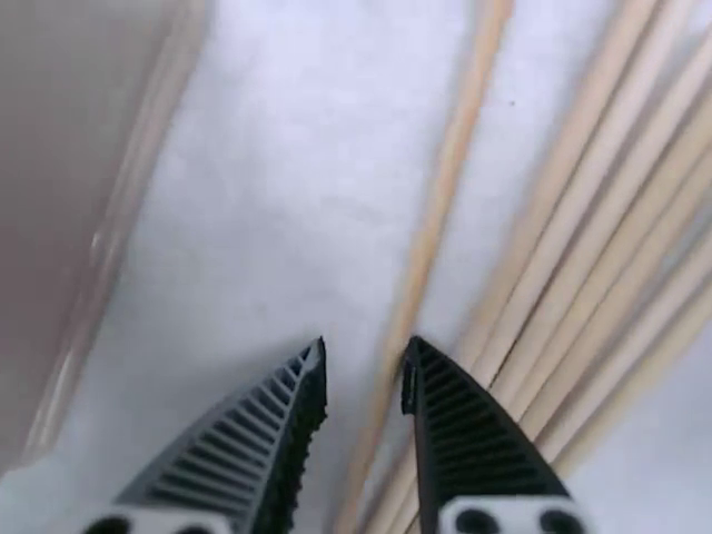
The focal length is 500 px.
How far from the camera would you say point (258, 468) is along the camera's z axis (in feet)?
0.299

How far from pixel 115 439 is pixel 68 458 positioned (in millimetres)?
16

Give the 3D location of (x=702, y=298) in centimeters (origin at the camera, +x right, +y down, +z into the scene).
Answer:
(8.1, 0.9, 11.4)

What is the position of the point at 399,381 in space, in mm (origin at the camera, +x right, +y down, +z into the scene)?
(14, 31, 129)

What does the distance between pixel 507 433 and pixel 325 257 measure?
0.173 feet

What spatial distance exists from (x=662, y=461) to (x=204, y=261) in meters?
0.129

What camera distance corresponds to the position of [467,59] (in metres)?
0.099

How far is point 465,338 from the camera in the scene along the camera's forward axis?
0.405 ft

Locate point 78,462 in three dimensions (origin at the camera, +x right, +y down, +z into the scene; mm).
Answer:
(-75, 57, 144)

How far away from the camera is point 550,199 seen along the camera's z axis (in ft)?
0.355

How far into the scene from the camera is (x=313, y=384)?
11.6 centimetres

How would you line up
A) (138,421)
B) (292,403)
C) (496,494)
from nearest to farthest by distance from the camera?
(496,494) < (292,403) < (138,421)

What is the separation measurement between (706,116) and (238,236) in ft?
0.326

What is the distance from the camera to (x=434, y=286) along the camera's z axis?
0.393 ft

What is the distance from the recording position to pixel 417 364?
0.380ft

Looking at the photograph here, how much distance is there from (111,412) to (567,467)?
0.401 ft

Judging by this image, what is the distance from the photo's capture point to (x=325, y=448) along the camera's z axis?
0.458ft

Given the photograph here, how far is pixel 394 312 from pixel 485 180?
0.122 feet

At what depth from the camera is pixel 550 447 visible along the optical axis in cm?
13.1

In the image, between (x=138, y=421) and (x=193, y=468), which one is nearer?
(x=193, y=468)

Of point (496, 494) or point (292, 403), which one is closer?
point (496, 494)

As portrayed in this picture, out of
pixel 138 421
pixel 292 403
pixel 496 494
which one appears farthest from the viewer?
pixel 138 421
